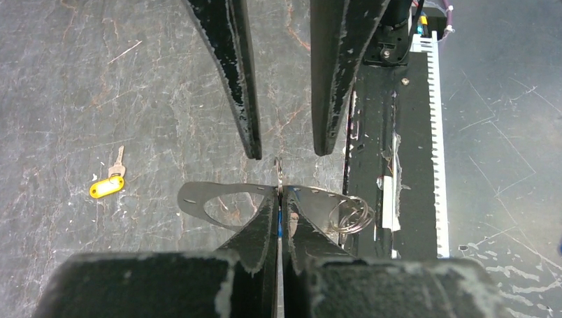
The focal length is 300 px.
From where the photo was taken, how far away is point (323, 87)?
0.09 meters

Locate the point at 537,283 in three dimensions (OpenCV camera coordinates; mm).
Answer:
(291, 142, 337)

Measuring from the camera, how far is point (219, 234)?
0.39 m

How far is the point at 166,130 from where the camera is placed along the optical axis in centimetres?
45.4

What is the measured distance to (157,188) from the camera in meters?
0.42

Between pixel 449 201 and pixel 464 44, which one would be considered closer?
pixel 449 201

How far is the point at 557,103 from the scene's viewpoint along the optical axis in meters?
0.42

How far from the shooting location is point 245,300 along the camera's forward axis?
0.150 ft

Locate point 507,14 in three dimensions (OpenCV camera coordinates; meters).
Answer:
(0.379, -0.242, 0.496)

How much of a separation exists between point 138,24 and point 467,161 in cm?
58.4

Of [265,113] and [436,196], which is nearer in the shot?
[436,196]

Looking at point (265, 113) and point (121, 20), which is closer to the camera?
point (265, 113)

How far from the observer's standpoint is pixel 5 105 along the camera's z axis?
494 mm

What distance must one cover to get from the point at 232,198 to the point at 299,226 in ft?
1.03

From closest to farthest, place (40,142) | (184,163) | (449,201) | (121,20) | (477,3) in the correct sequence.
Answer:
(449,201), (184,163), (40,142), (477,3), (121,20)

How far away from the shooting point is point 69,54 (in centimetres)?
53.0

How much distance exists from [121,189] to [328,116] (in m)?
0.41

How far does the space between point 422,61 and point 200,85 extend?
1.155ft

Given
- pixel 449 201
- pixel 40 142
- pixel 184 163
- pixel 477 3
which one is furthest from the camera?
pixel 477 3

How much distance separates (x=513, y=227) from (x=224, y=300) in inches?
17.54

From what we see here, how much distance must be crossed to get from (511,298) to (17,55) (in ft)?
2.71

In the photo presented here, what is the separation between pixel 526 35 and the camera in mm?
476

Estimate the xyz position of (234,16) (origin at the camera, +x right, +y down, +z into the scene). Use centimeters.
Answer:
(-1.1, -3.3, 7.1)
